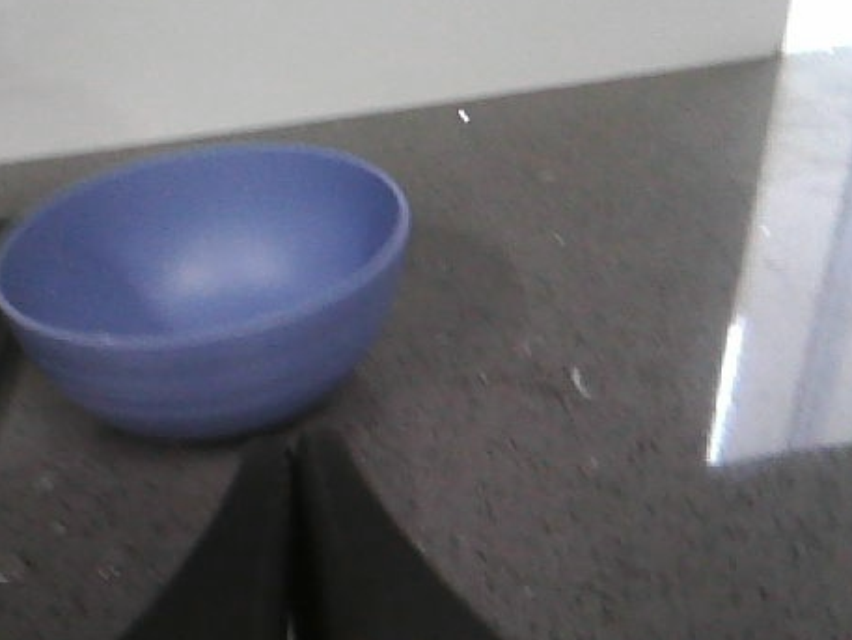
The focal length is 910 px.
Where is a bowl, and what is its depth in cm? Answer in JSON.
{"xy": [194, 292], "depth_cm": 40.3}
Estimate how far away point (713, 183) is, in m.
0.467
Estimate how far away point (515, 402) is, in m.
0.336
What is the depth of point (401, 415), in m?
0.336
